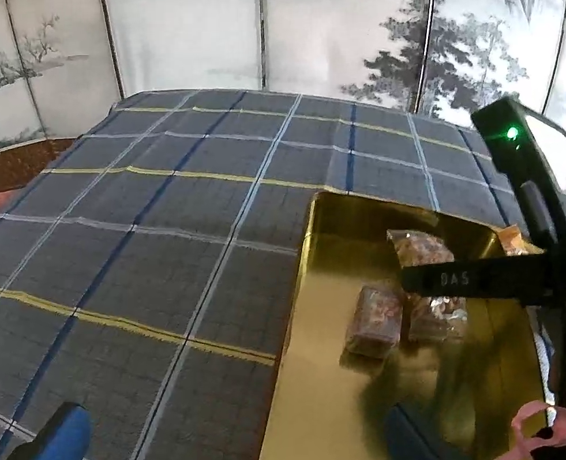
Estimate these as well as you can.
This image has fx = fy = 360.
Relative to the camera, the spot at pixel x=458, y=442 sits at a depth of 183mm.
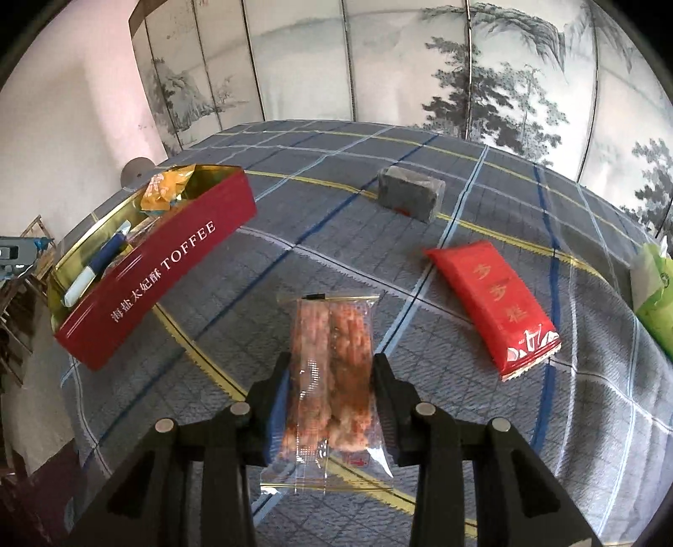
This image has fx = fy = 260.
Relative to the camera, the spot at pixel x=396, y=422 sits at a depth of 73mm.
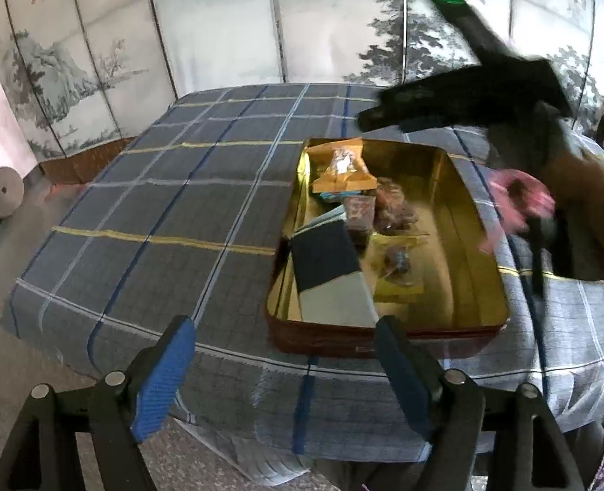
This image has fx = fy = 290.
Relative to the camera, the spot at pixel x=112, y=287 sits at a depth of 251mm.
